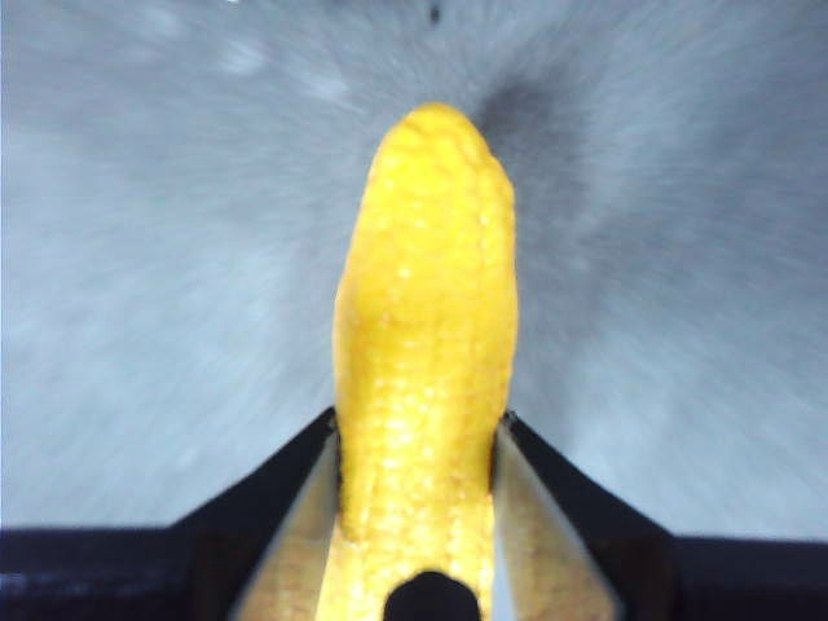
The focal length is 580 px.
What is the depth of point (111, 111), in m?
0.170
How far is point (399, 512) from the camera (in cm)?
11.4
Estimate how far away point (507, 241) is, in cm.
12.1
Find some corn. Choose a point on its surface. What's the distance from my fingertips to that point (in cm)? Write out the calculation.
Where the fingertips would meet: pixel (429, 448), depth ≈ 12.3 cm
Corn: pixel (427, 296), depth ≈ 11.4 cm
Forward = object depth − fingertip depth = 11.4 − 12.3 = -0.9 cm
Right of the fingertips ≈ 0.0 cm
Down from the fingertips ≈ -3.2 cm
Distance = √(forward² + right² + down²) = √((-0.9)² + 0.0² + (-3.2)²) = 3.3 cm
